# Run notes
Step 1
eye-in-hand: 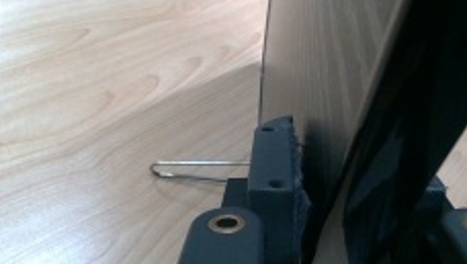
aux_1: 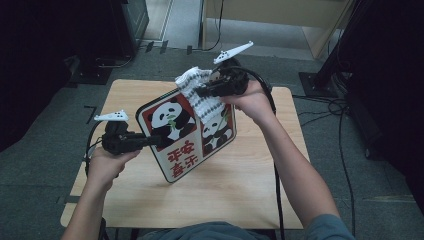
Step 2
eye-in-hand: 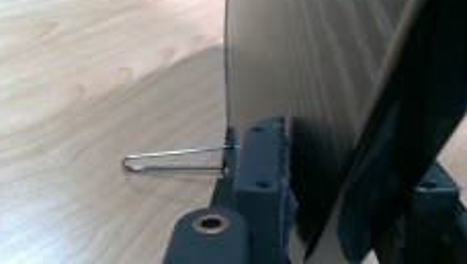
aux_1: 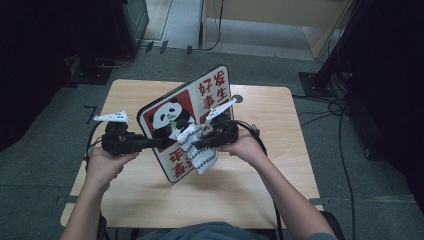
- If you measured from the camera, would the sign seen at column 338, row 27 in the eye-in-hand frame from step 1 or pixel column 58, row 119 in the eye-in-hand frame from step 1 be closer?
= sign seen at column 338, row 27 in the eye-in-hand frame from step 1
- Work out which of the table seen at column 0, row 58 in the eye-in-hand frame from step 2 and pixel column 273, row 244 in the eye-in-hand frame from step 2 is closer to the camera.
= pixel column 273, row 244 in the eye-in-hand frame from step 2
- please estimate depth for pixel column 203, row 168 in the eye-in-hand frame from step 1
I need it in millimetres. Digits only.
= 324
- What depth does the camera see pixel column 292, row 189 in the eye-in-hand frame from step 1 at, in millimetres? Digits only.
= 84
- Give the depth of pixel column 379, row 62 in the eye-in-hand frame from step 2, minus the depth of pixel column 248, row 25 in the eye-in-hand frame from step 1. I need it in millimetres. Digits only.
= -391
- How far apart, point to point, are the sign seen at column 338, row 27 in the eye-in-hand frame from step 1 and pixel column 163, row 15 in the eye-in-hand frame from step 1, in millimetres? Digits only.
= 348
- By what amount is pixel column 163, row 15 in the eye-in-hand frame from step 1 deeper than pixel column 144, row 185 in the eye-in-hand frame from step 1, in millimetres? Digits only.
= 114
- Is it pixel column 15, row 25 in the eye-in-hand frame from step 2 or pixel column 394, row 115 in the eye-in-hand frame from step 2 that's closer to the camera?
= pixel column 394, row 115 in the eye-in-hand frame from step 2
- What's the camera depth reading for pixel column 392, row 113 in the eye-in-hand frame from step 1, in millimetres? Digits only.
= 62
